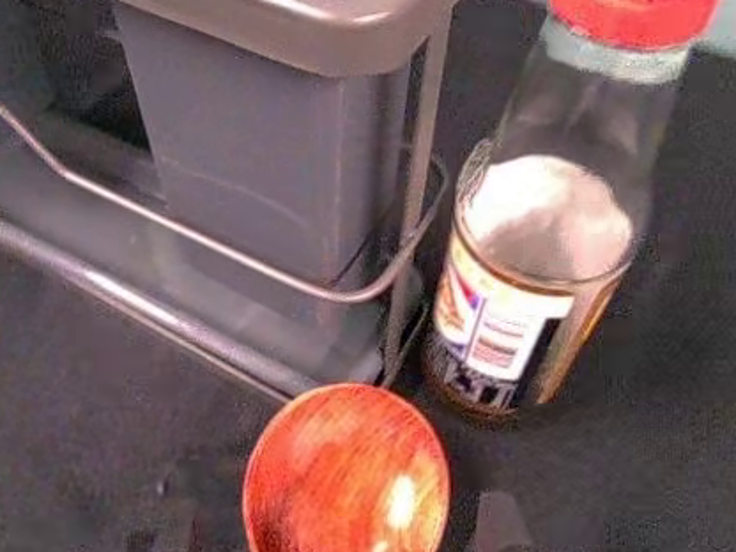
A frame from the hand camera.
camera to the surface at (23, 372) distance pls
24.4 centimeters

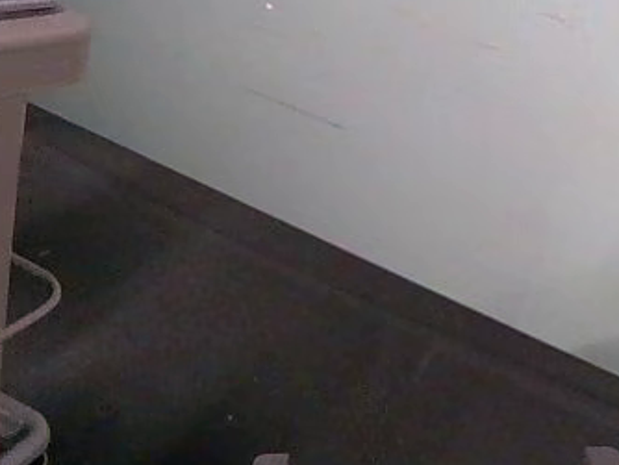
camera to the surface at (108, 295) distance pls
36.6 centimeters

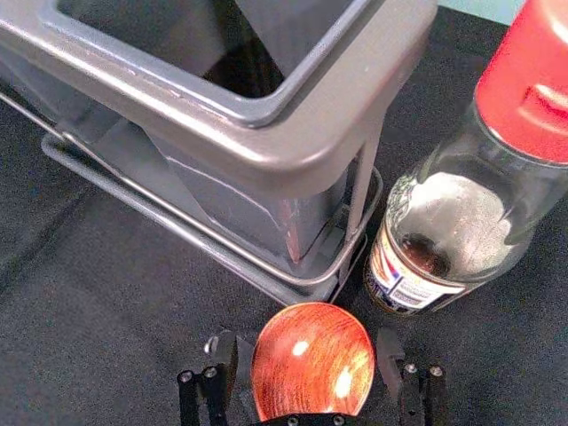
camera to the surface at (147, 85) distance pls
6.9 centimeters

